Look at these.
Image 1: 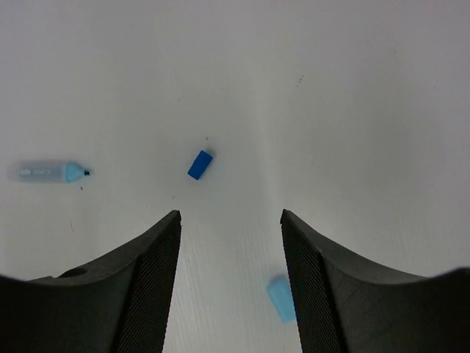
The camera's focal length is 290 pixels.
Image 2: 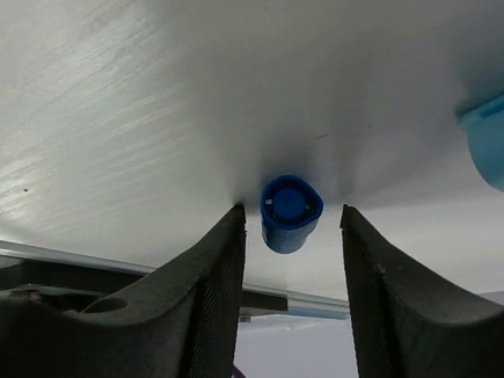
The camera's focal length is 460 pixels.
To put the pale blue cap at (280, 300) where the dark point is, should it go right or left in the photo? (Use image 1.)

left

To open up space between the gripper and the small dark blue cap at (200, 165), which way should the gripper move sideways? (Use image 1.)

right

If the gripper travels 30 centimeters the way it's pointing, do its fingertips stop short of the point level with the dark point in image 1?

no

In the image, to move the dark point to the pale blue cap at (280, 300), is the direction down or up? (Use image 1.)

down

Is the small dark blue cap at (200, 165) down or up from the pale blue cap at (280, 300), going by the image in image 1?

up

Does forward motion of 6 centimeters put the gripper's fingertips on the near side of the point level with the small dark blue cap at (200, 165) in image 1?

yes

